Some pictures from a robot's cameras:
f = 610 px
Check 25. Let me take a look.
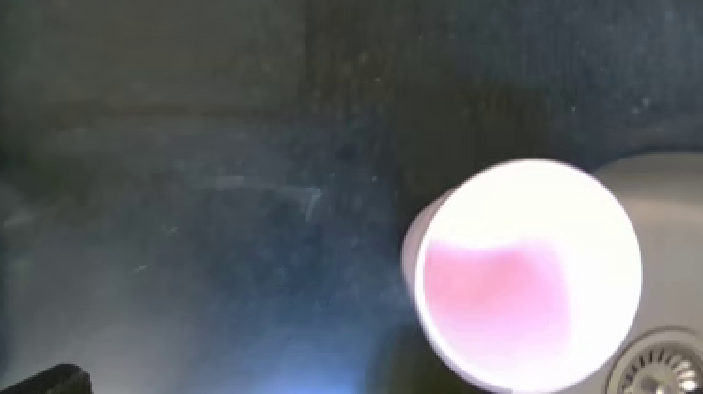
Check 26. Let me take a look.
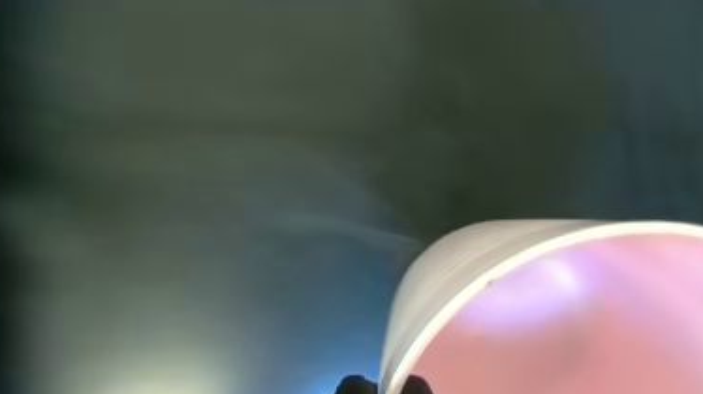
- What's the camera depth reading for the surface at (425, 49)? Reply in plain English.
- 23.1 centimeters from the camera.
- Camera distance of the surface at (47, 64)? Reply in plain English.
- Its depth is about 22.7 centimeters.
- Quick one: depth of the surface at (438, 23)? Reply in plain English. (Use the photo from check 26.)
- Roughly 23.2 centimeters from the viewpoint.
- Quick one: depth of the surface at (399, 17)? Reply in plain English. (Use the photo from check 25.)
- 28.2 centimeters from the camera.
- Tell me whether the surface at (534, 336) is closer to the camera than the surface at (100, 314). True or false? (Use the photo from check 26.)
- True.
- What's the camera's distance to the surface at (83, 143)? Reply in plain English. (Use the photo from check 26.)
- It's roughly 22.7 centimeters from the lens.
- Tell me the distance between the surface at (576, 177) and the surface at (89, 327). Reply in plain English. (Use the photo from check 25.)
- approx 20.5 centimeters
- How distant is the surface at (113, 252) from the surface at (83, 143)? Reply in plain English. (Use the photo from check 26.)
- 4.2 centimeters
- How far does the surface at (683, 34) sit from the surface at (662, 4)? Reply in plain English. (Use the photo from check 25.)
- They're about 1.8 centimeters apart.
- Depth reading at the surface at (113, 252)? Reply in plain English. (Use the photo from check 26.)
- Somewhere near 22.7 centimeters.
